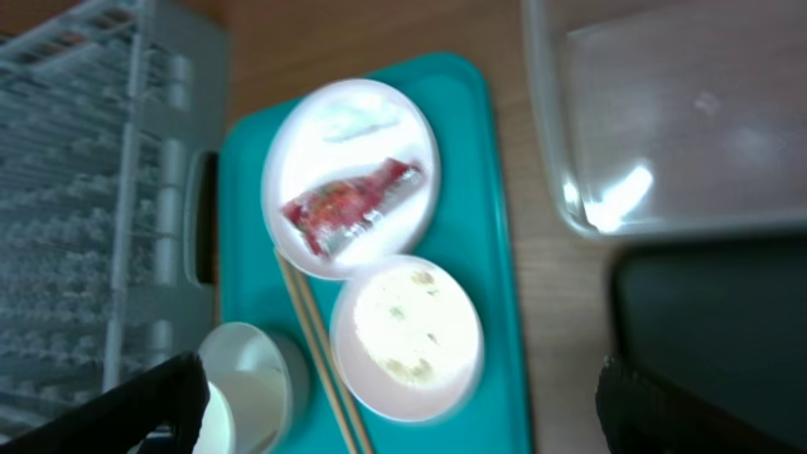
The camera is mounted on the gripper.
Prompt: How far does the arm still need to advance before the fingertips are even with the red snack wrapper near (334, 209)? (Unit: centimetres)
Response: 27.6 centimetres

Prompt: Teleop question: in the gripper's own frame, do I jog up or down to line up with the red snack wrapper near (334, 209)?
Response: down

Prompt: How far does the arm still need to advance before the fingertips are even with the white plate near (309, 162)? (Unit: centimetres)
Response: 32.3 centimetres

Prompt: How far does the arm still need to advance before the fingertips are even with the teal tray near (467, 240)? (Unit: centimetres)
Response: 23.5 centimetres

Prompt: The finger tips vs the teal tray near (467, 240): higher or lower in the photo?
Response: lower

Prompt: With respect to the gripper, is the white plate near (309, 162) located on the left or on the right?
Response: left

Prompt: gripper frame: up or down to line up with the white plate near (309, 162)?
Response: down

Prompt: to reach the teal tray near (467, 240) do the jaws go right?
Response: yes

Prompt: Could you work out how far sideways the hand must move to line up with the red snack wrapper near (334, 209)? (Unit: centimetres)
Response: 6.2 centimetres to the left

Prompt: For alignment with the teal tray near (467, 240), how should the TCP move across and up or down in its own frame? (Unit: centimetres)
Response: 5.4 centimetres to the right, 8.2 centimetres down

